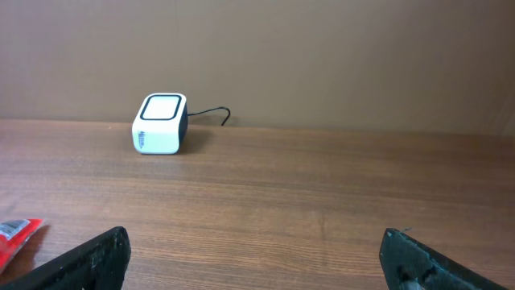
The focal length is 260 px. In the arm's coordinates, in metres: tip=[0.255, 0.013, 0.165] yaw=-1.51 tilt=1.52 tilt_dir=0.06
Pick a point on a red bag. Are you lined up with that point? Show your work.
Red bag: at (17, 229)
Spot straight below the gripper: below the image
Offset right in the image ≈ -0.278 m
Offset up in the image ≈ 0.155 m
Image right, in the arm's axes = (cos(yaw), sin(yaw)) = (cos(-1.51), sin(-1.51)) = (0.061, -0.998)
Image up, in the arm's axes = (-sin(yaw), cos(yaw)) = (0.998, 0.061)
Move = offset right × image right + offset up × image up = -0.278 × (0.061, -0.998) + 0.155 × (0.998, 0.061) = (0.138, 0.287) m
New position = tip + move = (0.255, 0.013) + (0.138, 0.287) = (0.393, 0.300) m
Distance to move = √(0.138² + 0.287²) = 0.318 m
Lined up (within 0.02 m)? 0.318 ≥ 0.02, so no
